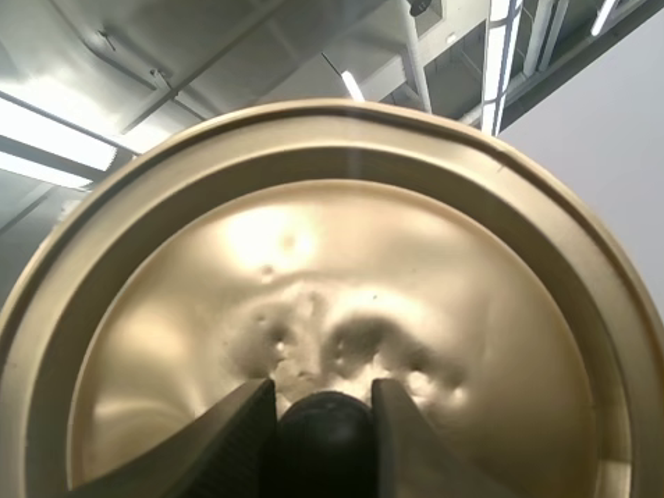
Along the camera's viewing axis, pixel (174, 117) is 2.41 m out.
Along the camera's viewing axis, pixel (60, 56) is 1.98 m out.
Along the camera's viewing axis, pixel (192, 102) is 2.36 m out.
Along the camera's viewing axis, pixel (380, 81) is 3.08 m out.
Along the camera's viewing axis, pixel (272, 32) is 2.18 m out.
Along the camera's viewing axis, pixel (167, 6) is 1.93 m out.
